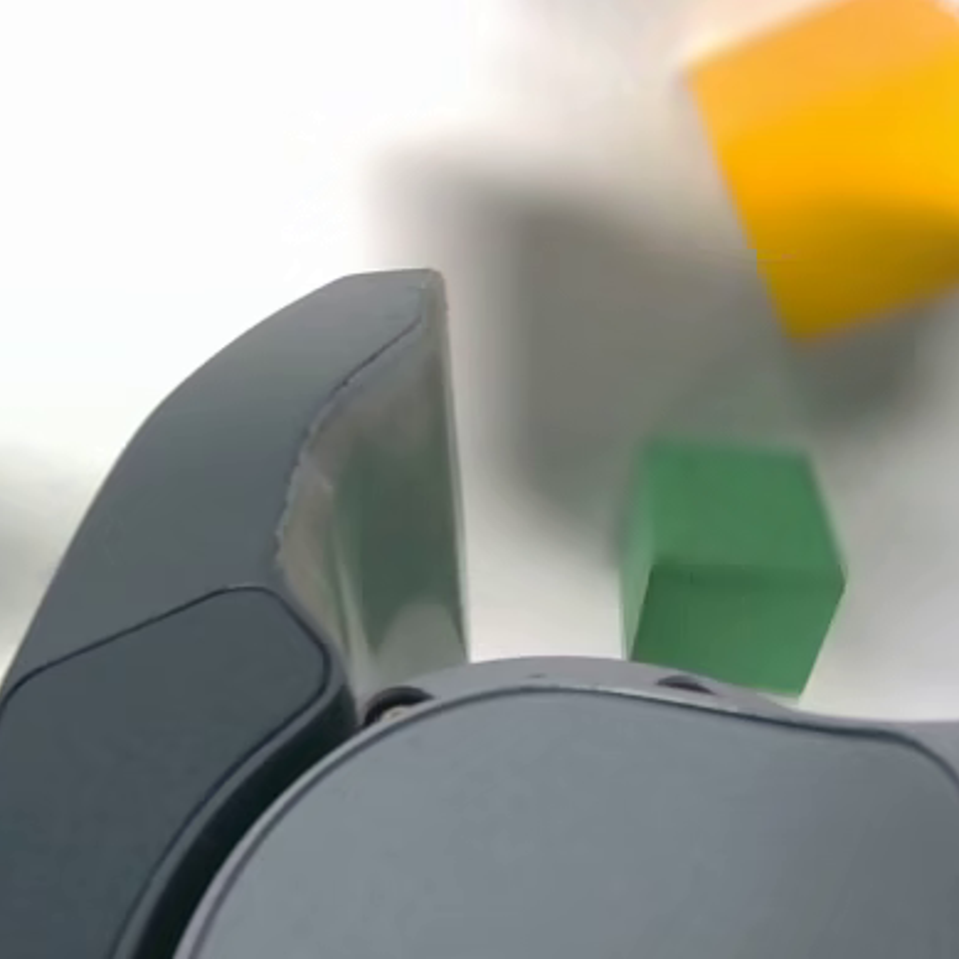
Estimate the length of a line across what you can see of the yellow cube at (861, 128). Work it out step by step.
Real size ≈ 5.4 cm
Endpoints: (815, 7), (927, 297)
Size in pixels = √((927 - 815)² + (297 - 7)²) = 311 px
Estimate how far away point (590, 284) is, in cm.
20.6
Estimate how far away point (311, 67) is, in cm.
18.6
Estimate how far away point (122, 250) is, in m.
0.215
